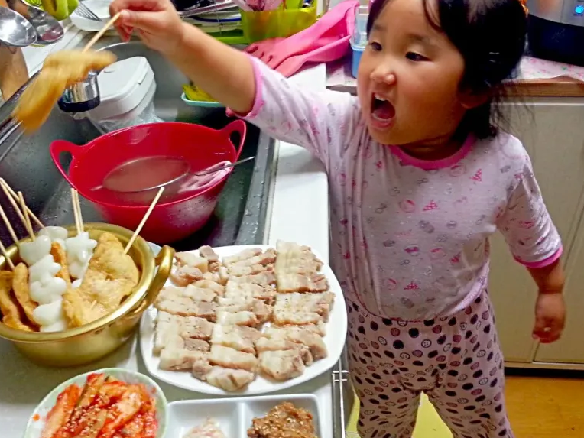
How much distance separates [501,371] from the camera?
3.65 ft

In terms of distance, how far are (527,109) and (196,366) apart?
0.97 m

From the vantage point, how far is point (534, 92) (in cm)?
126

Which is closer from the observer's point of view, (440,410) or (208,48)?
(208,48)

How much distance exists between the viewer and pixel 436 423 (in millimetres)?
1603

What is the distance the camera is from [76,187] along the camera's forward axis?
840 mm

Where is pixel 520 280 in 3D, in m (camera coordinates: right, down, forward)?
(0.62, 0.17, 1.57)

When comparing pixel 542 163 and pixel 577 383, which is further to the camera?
pixel 577 383

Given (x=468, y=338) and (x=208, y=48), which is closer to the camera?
(x=208, y=48)

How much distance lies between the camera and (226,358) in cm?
62

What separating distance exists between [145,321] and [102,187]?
35 centimetres

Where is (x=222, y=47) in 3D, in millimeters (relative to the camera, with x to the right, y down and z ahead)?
(-99, -242, 796)

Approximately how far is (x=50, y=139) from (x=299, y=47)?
554mm

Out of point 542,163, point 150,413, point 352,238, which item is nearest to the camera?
point 150,413

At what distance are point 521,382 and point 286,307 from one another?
1.35 m

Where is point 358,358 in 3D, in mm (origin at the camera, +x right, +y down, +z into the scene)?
(125, 264, 1082)

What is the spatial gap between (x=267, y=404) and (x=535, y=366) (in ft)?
4.67

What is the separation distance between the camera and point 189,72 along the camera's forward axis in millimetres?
803

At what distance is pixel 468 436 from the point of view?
3.89 ft

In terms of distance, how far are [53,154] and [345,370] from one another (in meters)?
0.69

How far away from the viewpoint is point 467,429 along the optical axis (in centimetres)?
117

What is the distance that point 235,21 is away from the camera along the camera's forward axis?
1.32 m

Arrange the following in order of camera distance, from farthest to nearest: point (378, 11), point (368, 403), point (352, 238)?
1. point (368, 403)
2. point (352, 238)
3. point (378, 11)
